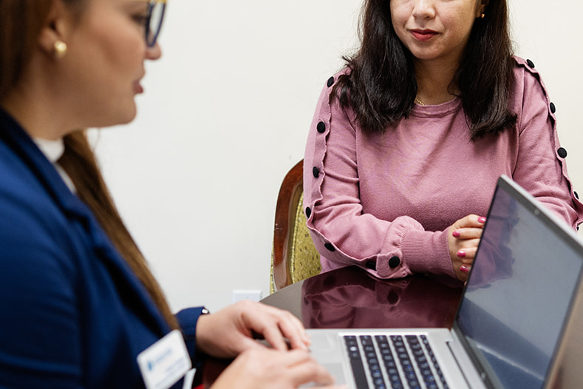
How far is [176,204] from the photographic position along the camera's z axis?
2704 millimetres

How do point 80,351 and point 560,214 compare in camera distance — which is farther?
point 560,214

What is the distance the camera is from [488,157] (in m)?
1.75

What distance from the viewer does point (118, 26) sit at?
82 cm

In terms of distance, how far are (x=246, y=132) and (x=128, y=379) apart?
1875mm

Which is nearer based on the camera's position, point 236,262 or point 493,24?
point 493,24

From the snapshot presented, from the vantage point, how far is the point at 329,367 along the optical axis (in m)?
1.04

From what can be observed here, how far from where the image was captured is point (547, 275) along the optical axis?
0.85 meters

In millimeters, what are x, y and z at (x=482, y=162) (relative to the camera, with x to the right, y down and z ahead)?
(464, -78, 1750)

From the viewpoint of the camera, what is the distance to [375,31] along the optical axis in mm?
1831

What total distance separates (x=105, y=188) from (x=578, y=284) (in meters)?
0.68

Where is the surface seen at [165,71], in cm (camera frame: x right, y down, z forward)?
(-45, -44, 261)

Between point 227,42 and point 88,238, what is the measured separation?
1860mm

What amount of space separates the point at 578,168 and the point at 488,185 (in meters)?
1.15

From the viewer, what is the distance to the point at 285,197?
204cm

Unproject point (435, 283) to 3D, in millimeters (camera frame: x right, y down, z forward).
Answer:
(301, 185, 1520)

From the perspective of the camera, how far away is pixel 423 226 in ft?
5.70

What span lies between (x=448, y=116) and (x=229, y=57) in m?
1.05

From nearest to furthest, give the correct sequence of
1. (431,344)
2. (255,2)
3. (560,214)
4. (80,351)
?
(80,351), (431,344), (560,214), (255,2)

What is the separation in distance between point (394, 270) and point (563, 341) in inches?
31.3

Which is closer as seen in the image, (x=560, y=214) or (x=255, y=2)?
(x=560, y=214)

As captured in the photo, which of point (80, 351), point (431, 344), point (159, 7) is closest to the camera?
point (80, 351)

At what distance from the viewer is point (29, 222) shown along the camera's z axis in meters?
0.72
